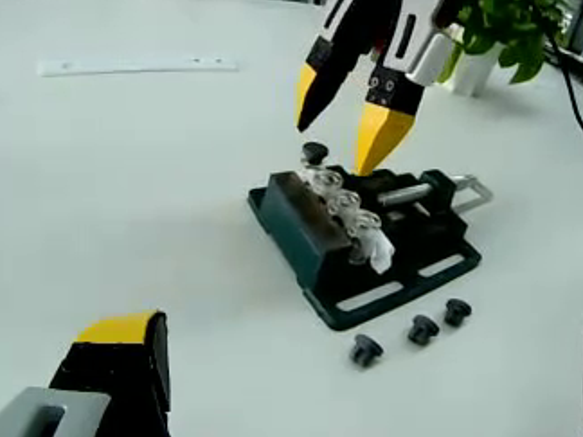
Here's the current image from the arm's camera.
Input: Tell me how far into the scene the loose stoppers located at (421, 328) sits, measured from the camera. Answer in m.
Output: 0.225 meters.
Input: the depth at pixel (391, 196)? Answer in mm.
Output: 283 millimeters.
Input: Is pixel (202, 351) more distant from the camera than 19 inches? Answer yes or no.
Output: No.
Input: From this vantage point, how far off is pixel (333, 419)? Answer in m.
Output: 0.185 meters.
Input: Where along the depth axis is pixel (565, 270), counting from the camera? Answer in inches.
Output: 12.5 inches.
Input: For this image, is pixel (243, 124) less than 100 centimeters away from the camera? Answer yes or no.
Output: Yes.
